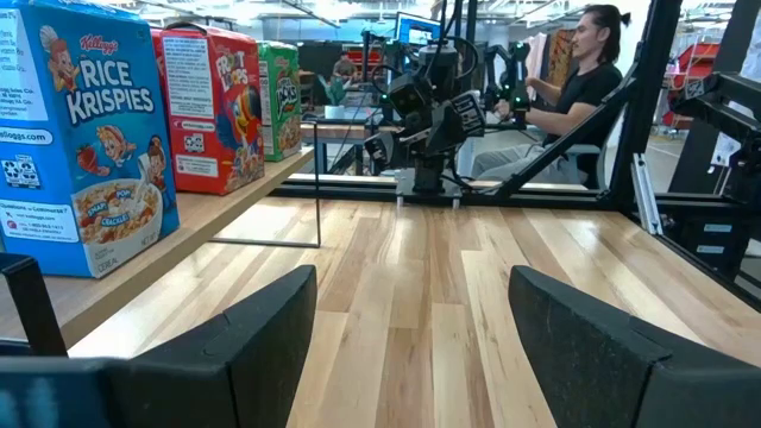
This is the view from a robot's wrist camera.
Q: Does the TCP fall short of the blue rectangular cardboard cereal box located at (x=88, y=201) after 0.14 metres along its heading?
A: no
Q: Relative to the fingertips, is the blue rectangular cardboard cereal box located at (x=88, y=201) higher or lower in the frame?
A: In the frame, the blue rectangular cardboard cereal box located at (x=88, y=201) appears higher than the fingertips.
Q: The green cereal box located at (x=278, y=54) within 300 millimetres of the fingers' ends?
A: no
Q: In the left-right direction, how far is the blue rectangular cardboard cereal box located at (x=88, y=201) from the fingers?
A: Should be 14.6 centimetres to the left.
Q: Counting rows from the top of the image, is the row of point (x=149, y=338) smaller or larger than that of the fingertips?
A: The row number is larger for point (x=149, y=338).
